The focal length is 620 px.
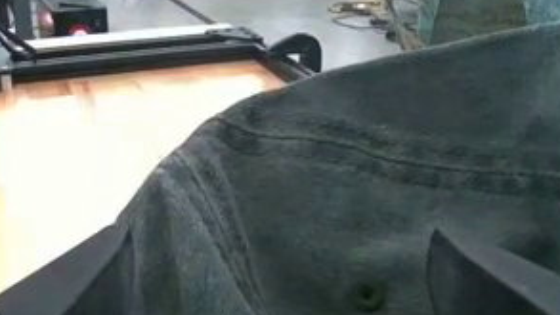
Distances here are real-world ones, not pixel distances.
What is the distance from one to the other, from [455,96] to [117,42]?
0.697m

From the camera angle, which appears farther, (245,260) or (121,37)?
(121,37)

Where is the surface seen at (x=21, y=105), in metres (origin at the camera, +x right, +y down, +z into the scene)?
(-0.275, -0.055, 0.632)

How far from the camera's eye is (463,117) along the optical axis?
0.569 ft

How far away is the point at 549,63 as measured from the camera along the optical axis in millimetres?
169

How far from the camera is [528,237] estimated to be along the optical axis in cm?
16.6

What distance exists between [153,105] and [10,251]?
0.280 m

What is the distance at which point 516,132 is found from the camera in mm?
170

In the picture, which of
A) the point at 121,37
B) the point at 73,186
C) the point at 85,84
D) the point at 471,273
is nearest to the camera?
the point at 471,273

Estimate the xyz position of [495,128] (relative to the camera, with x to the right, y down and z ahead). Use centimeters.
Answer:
(5.7, -0.8, 17.2)

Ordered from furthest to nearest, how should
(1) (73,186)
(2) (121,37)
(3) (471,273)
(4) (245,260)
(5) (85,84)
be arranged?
1. (2) (121,37)
2. (5) (85,84)
3. (1) (73,186)
4. (4) (245,260)
5. (3) (471,273)

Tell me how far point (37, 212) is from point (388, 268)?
34.8 cm

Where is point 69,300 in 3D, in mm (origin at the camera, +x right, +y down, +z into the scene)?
(-26, 18, 74)

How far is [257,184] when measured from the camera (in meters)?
0.168

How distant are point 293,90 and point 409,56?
0.109ft

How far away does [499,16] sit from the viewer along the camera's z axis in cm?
33.4

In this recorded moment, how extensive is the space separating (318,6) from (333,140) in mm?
4048

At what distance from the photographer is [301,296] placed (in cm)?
16.6

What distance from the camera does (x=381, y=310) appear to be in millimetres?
165

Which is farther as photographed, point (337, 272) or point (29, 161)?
point (29, 161)

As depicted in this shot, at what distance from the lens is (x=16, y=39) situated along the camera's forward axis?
740mm

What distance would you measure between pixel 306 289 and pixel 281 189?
0.027 metres

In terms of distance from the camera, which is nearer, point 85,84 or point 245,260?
point 245,260
